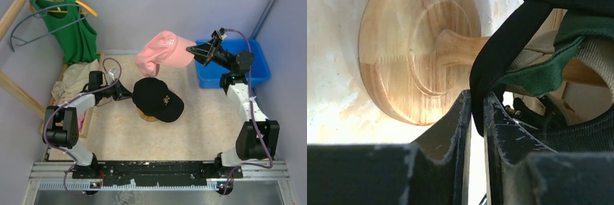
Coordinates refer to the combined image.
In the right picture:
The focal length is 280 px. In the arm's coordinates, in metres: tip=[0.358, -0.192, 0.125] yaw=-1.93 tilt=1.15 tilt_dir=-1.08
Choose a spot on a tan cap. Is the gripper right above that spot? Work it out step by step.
Tan cap: at (608, 69)
Where the gripper would land: (365, 79)
Error right in the image ≈ 0.032 m
Error up in the image ≈ 0.016 m
Image right, in the arm's axes = (cos(yaw), sin(yaw)) = (cos(-1.93), sin(-1.93)) = (-0.352, -0.936)
Image up, in the arm's axes = (-sin(yaw), cos(yaw)) = (0.936, -0.352)
Move = error right × image right + error up × image up = 0.032 × (-0.352, -0.936) + 0.016 × (0.936, -0.352) = (0.004, -0.036) m
Goal = tip + move = (0.358, -0.192) + (0.004, -0.036) = (0.362, -0.228) m
Distance to move = √(0.004² + (-0.036)²) = 0.036 m
Lined up (within 0.02 m)? 0.036 ≥ 0.02, so no
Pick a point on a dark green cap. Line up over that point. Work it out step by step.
Dark green cap: at (572, 51)
Where the gripper would land: (365, 79)
Error right in the image ≈ 0.028 m
Error up in the image ≈ 0.025 m
Image right, in the arm's axes = (cos(yaw), sin(yaw)) = (cos(-1.93), sin(-1.93)) = (-0.352, -0.936)
Image up, in the arm's axes = (-sin(yaw), cos(yaw)) = (0.936, -0.352)
Move = error right × image right + error up × image up = 0.028 × (-0.352, -0.936) + 0.025 × (0.936, -0.352) = (0.014, -0.035) m
Goal = tip + move = (0.358, -0.192) + (0.014, -0.035) = (0.372, -0.227) m
Distance to move = √(0.014² + (-0.035)²) = 0.038 m
Lined up before moving (within 0.02 m)? 0.038 ≥ 0.02, so no
